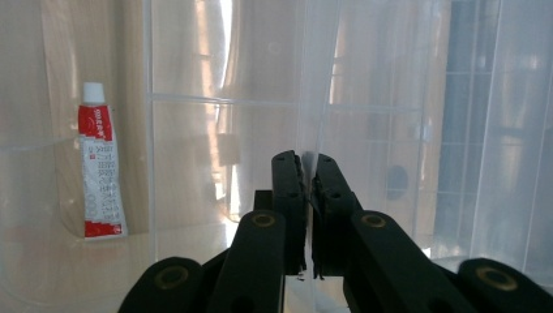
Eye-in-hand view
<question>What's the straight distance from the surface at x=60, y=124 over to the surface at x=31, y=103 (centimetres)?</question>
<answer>2.5 cm</answer>
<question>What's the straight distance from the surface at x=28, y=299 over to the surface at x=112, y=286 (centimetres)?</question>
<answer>6.2 cm</answer>
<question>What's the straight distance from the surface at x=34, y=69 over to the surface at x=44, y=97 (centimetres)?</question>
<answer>2.1 cm</answer>
